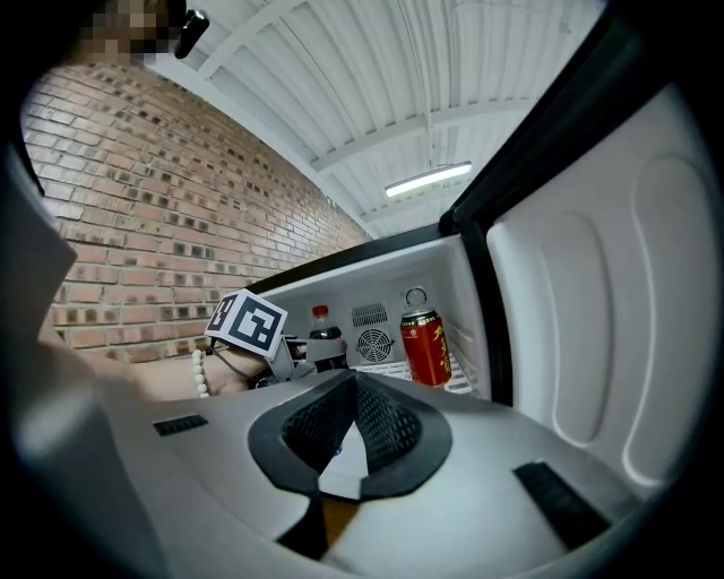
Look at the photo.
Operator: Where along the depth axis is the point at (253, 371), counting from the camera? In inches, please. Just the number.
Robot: 7
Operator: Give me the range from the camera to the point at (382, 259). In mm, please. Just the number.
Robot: 198
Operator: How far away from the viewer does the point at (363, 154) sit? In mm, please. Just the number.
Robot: 1505
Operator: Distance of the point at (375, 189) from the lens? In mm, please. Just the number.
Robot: 2327
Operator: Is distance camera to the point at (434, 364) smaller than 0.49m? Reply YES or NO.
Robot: YES
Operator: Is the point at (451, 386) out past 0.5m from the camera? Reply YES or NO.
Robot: NO
